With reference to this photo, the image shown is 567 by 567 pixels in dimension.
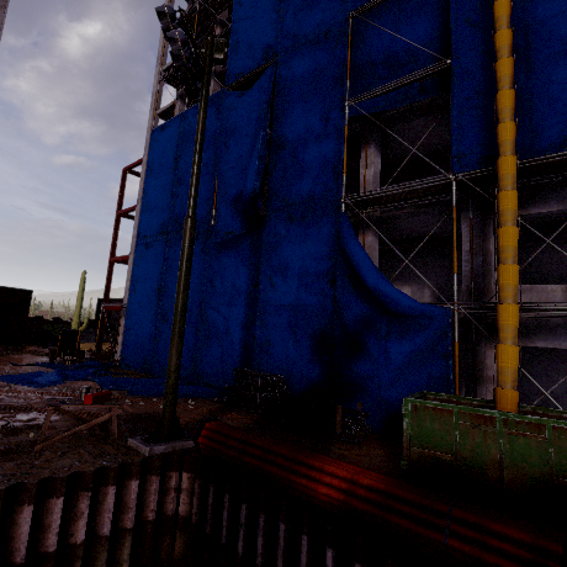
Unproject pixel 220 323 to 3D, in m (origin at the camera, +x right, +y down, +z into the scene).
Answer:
(-3.00, 1.84, 18.54)

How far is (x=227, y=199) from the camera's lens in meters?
18.9

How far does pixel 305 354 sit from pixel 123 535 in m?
8.23

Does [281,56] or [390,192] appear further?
[281,56]

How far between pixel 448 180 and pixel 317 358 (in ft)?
24.4

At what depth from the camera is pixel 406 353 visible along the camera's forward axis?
40.1ft

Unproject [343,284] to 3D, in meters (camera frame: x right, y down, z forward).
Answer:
(2.12, -0.01, 14.28)

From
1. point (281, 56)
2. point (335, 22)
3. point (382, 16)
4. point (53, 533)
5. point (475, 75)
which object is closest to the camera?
point (53, 533)

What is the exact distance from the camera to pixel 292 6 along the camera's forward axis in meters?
18.2

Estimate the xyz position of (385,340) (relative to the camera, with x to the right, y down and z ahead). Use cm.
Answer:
(317, 176, 1267)

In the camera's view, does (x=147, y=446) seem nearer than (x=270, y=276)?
Yes

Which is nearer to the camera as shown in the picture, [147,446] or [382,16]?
[147,446]

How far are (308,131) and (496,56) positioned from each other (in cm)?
722

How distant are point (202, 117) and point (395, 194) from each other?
7.21m

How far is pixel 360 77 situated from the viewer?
15445mm

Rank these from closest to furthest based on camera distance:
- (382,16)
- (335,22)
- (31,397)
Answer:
(31,397)
(382,16)
(335,22)

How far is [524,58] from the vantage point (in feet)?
36.5

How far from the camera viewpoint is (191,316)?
20148 mm

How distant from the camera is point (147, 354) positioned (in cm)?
2248

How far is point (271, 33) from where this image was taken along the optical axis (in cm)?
1896

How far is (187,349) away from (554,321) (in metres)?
15.2

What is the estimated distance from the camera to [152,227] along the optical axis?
2429 cm

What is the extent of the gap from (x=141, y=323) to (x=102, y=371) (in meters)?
3.78
